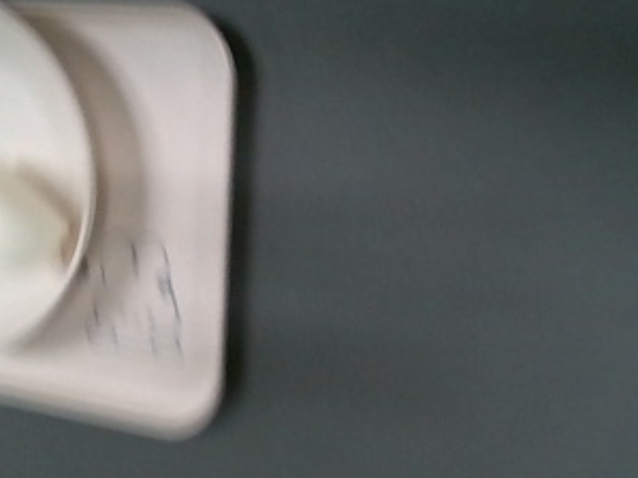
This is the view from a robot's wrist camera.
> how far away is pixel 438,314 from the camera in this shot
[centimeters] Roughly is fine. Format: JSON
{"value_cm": 40}
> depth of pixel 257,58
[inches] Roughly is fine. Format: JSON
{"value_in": 16}
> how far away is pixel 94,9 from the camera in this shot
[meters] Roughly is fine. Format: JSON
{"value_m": 0.43}
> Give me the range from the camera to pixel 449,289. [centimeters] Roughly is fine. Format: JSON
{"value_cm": 40}
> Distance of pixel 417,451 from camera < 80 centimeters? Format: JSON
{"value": true}
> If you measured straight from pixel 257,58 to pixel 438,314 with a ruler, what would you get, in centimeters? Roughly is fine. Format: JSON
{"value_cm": 16}
